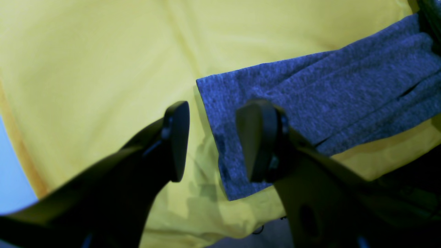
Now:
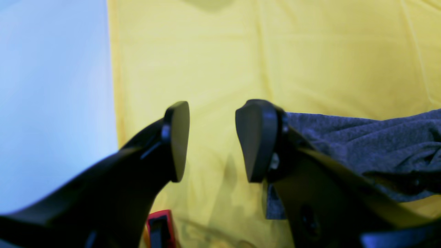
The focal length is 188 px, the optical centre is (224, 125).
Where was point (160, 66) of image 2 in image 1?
[45, 61]
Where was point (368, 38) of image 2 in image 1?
out of view
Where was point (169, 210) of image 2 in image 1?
hidden
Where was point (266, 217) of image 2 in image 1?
[228, 199]
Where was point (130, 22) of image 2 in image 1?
out of view
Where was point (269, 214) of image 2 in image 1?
[230, 196]
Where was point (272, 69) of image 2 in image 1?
[188, 22]
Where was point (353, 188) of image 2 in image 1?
on the gripper
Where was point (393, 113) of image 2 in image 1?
[354, 35]
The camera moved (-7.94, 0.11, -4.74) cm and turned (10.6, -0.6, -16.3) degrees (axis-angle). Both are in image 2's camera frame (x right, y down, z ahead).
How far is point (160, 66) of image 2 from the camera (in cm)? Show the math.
Same point in image 1: (45, 61)
Lens distortion: small
Corrected for the turn = (45, 61) rotated by (-10.6, 0.6, 16.3) degrees = (79, 55)
Parallax in x = 79 - 160 = -81 px
Pixels from centre = 79 - 224 = -145 px
Depth = (focal length * move right - pixels from centre * move ahead) / parallax = (188 * (-7.94) - (-145) * (-4.74)) / (-81) = (-1492.72 - 687.3) / (-81) = -2180.02 / (-81) = 26.9 cm
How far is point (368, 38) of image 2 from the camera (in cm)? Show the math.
Same point in image 1: out of view, so can't triangulate
Estimated depth ~ 28.8 cm
